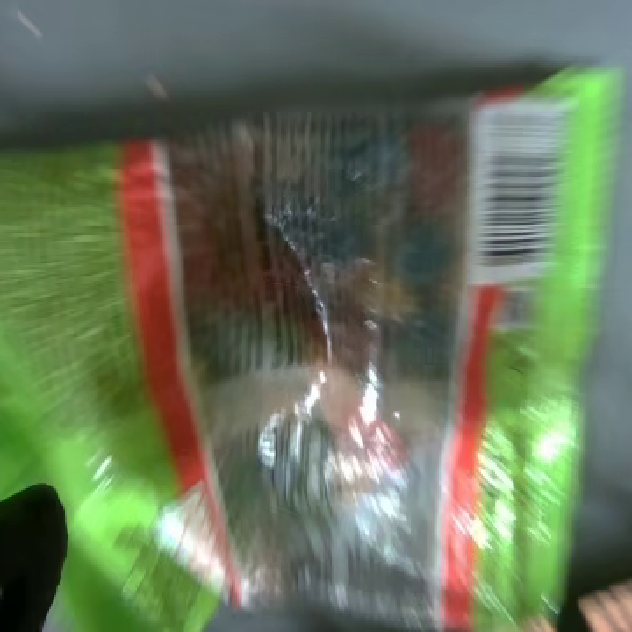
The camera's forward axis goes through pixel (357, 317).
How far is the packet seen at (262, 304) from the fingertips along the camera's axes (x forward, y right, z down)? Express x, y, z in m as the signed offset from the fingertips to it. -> (0.044, -0.022, -0.037)
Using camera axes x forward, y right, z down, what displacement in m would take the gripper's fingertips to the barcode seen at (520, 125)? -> (0.029, 0.037, -0.076)
